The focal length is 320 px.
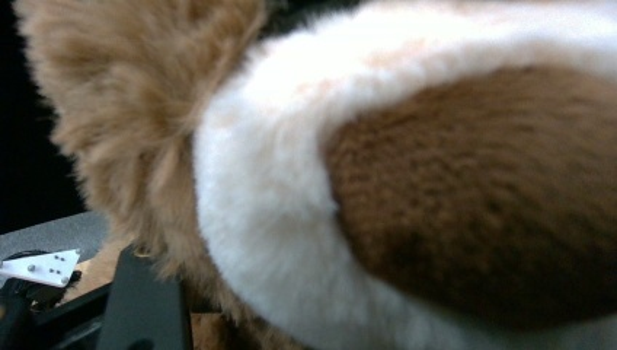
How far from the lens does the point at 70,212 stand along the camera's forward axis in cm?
122.3

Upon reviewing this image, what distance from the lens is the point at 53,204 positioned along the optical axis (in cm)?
116.8

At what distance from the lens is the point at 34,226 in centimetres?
117.4

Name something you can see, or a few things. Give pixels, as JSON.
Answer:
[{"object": "teddy bear", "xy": [408, 181]}]

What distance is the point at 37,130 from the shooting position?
1010 mm

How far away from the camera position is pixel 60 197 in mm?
1171

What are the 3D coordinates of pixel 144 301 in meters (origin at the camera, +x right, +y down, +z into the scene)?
(-0.036, 0.028, 0.070)

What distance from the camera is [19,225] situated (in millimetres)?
1140

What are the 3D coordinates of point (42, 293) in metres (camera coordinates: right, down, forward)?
(-0.310, 0.139, 0.367)

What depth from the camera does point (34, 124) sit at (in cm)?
99.4

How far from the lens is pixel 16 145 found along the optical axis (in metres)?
1.00
